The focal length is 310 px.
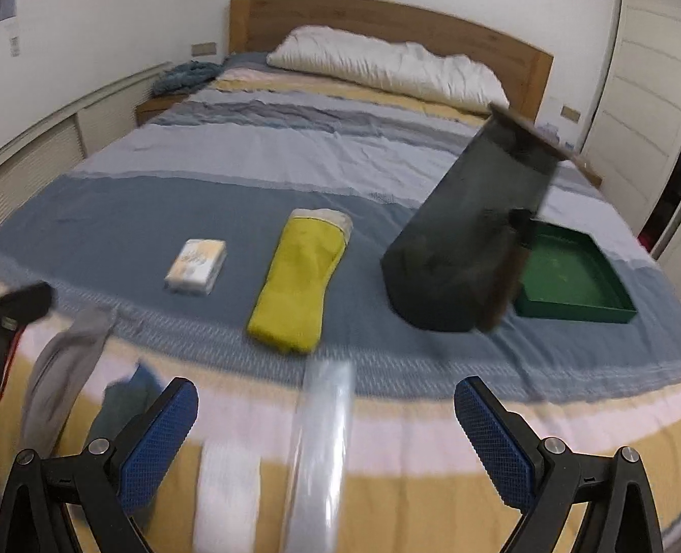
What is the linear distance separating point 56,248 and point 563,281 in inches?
34.89

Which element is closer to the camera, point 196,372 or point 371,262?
point 196,372

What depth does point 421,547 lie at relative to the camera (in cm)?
20.2

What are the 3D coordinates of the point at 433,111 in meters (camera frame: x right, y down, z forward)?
(0.382, -0.666, 1.140)

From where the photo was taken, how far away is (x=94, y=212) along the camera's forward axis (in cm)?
42.6

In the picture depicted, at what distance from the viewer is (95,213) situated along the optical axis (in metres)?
0.425

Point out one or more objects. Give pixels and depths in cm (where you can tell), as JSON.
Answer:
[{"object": "dark bag", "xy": [468, 247]}, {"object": "green tray", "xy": [575, 272], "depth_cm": 53.9}]

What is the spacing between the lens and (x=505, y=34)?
46.49 inches

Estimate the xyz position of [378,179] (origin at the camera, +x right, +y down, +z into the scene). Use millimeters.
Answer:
(78, -199, 638)

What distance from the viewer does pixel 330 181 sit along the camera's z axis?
59.8 centimetres

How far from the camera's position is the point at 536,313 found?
0.424m

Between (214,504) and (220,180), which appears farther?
(220,180)

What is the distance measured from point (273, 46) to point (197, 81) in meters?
0.449

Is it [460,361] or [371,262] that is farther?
[371,262]

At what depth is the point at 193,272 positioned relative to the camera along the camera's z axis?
347 mm

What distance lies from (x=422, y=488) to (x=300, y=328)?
19.7 centimetres

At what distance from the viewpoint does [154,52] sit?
1259 mm

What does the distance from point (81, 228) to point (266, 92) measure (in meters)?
0.909
